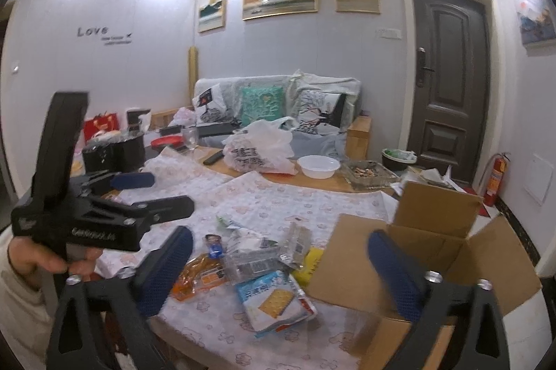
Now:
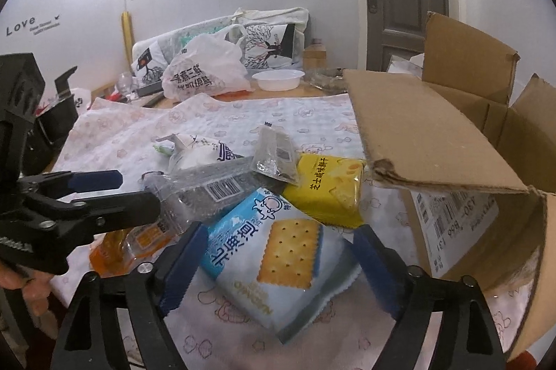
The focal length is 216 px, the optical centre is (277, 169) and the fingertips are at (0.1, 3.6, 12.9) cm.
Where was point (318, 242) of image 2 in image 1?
[288, 302]
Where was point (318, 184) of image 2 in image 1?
[313, 272]
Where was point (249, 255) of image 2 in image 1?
[260, 298]
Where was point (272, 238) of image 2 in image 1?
[272, 294]
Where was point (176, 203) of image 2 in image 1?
[235, 270]
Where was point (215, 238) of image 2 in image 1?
[248, 287]
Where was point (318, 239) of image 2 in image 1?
[289, 301]
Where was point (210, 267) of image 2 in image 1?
[242, 297]
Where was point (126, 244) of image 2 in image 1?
[194, 280]
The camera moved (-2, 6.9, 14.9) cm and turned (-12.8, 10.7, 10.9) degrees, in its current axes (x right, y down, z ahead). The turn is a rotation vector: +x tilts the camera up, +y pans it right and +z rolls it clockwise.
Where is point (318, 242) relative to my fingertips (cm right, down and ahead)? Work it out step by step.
Match in image 1: (288, 302)
Lens distortion: too large to triangulate
Depth by eye ≈ 11.1 cm
Right of the camera ≈ 2.2 cm
Down from the camera ≈ 4.0 cm
From the fingertips = (right, down, depth) - fingertips = (2.2, 4.0, 11.1) - (0.1, 3.6, 12.9) = (2.1, 0.4, -1.8) cm
Would closing now pinch that exact spot? maybe
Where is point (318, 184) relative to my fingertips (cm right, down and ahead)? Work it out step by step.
Match in image 1: (313, 272)
Lens distortion: too large to triangulate
Depth by eye ≈ 20.1 cm
Right of the camera = (x - centre x) * depth / focal length = (318 - 277) * 20.1 / 216 = 3.8 cm
Down from the camera = (y - centre y) * depth / focal length = (184 - 169) * 20.1 / 216 = 1.4 cm
From the fingertips = (right, down, depth) - fingertips = (3.8, 1.4, 20.1) - (0.1, 3.6, 12.9) = (3.7, -2.2, 7.2) cm
Would closing now pinch that exact spot? no
